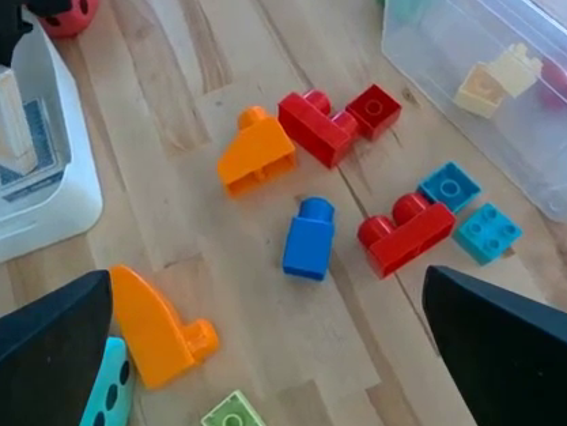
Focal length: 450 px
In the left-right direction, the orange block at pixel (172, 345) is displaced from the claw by 2.2 inches left.
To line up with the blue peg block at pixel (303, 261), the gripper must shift right.
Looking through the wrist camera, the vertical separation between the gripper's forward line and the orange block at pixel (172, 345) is 5.5 inches down.
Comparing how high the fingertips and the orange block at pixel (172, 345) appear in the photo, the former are higher.
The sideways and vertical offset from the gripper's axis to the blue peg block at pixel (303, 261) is 1.5 inches right and 3.4 inches down.
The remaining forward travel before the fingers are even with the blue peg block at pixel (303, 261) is 7.6 inches.
